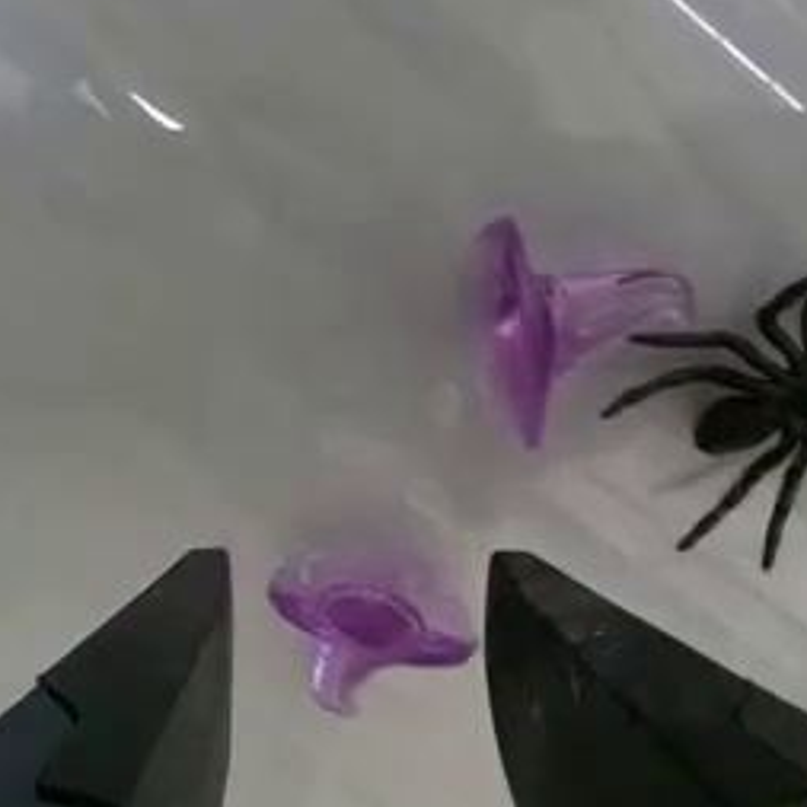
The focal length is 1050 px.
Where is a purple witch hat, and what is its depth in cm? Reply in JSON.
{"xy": [556, 314], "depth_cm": 10.7}
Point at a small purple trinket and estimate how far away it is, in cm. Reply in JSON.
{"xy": [365, 598], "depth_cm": 12.2}
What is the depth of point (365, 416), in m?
0.114
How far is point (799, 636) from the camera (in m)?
0.122
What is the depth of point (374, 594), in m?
0.122
